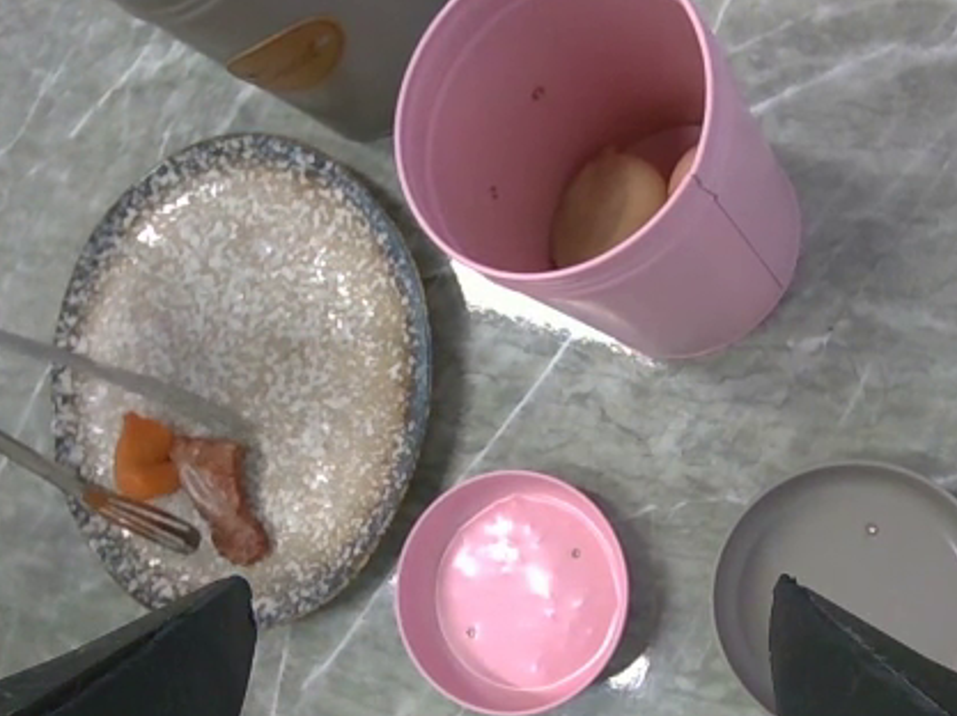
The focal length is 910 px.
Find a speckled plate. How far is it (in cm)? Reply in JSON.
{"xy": [249, 276], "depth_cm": 50.7}
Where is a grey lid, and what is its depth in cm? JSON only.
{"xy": [866, 533], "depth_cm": 37.3}
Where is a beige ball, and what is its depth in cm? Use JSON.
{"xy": [609, 200], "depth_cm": 38.1}
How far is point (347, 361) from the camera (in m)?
0.478
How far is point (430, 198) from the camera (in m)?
0.305
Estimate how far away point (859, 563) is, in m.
0.375
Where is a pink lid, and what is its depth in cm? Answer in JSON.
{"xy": [512, 572], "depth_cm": 43.6}
